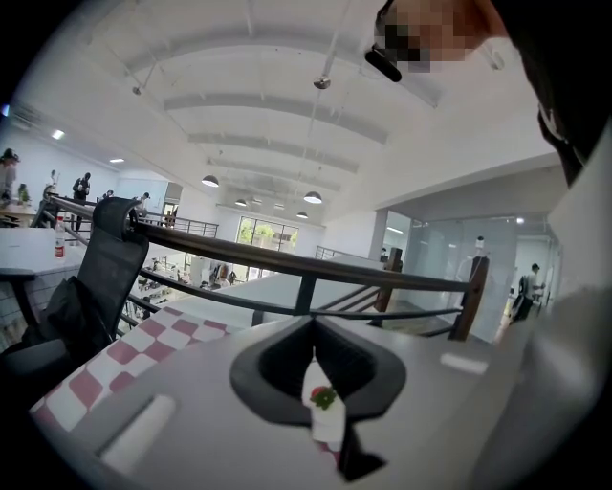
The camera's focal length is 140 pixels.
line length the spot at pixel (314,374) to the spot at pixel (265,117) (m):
4.14
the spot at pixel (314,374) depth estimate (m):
0.32
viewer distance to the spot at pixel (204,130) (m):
2.93
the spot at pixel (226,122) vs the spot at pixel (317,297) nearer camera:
spot at pixel (317,297)
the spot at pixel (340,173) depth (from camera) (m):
4.27
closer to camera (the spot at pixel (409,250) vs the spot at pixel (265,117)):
spot at pixel (265,117)
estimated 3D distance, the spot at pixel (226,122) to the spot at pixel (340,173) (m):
3.61
